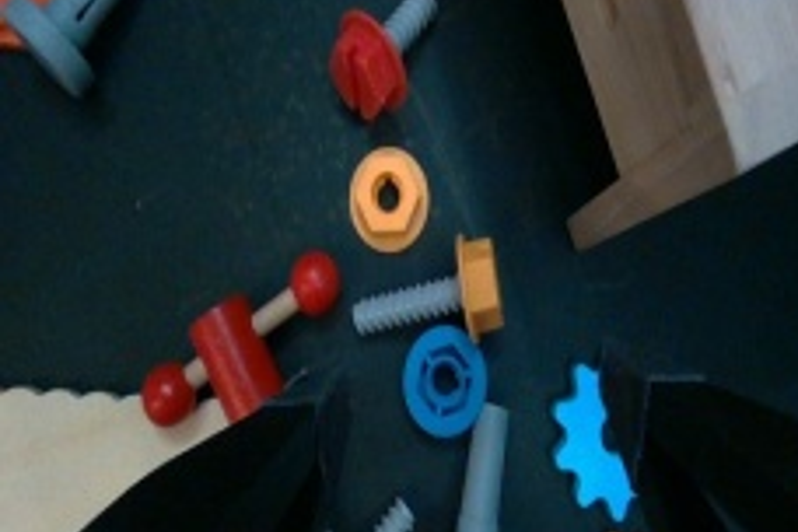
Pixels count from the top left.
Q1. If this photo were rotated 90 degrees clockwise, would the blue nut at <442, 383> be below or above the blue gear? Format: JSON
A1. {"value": "above"}

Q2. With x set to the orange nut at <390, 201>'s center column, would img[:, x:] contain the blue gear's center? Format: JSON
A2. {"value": "yes"}

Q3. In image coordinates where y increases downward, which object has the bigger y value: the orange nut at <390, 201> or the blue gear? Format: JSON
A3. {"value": "the blue gear"}

